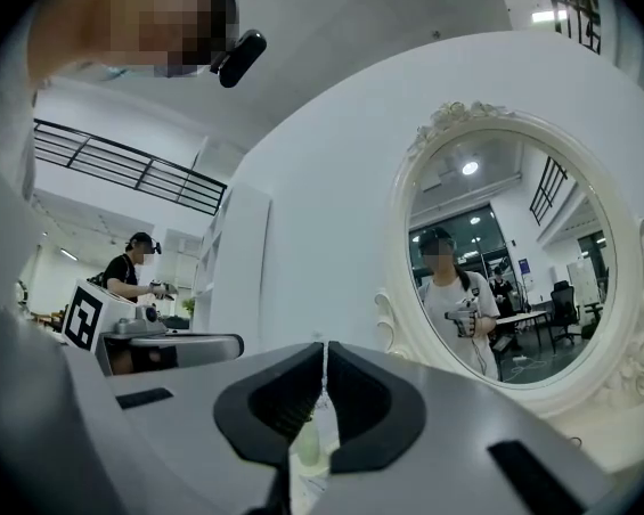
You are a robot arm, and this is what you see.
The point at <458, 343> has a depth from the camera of 25cm.
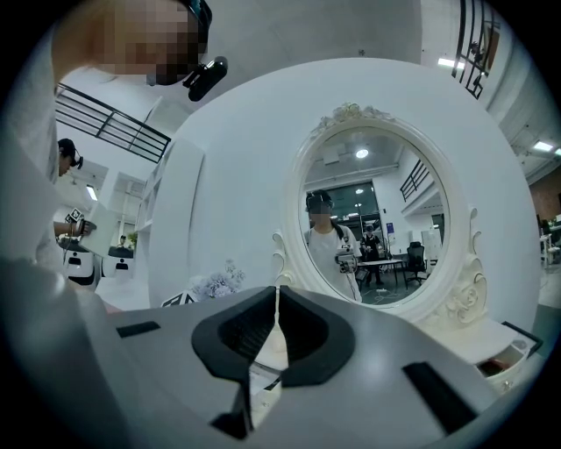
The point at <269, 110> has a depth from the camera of 67cm.
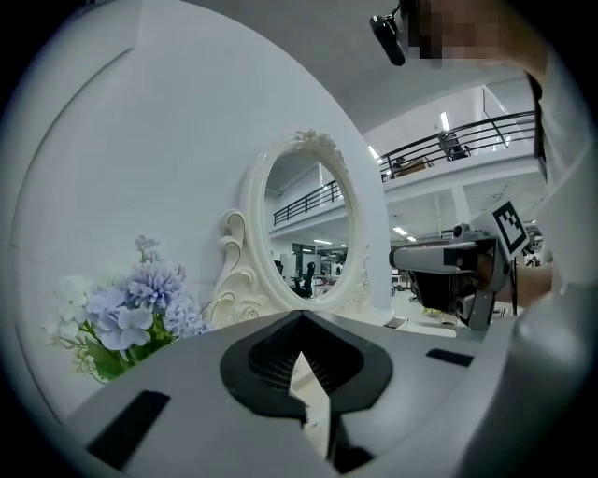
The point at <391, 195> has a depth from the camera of 283cm.
